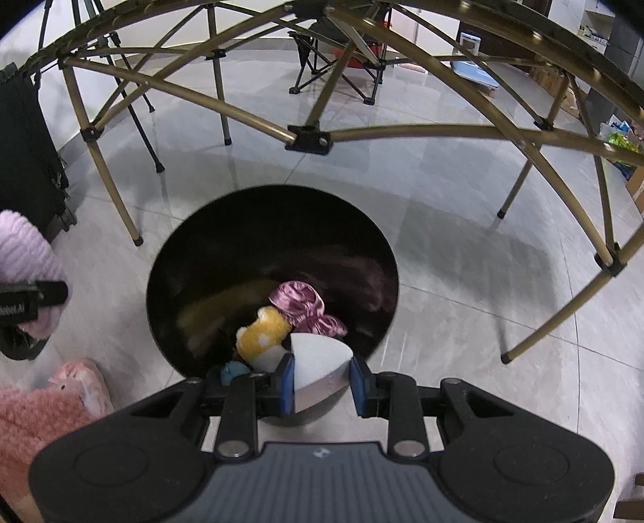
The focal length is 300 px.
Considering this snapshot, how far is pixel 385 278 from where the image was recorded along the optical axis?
0.265m

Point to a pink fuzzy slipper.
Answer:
[73, 388]

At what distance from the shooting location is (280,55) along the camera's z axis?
53.98 inches

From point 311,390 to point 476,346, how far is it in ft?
1.577

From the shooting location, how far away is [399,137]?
0.828ft

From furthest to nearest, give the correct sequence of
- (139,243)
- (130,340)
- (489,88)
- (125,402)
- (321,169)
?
(489,88), (321,169), (139,243), (130,340), (125,402)

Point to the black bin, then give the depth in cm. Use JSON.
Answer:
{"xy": [274, 225], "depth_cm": 34.2}

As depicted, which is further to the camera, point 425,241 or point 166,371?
point 425,241

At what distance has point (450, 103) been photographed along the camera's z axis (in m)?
1.110

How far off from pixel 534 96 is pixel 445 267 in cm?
259.4

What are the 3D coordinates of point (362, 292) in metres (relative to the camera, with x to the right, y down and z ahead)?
(0.044, 0.001, 0.342)

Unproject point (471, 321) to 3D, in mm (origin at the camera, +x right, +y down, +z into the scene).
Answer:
(289, 58, 534)

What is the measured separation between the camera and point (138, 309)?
0.505 metres

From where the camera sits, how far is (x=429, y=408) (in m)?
0.087

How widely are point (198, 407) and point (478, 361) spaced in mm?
532

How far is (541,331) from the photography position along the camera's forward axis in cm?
38.4

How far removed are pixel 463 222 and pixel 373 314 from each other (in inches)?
20.16

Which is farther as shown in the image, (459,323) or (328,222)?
(459,323)

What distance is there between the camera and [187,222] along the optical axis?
263 millimetres
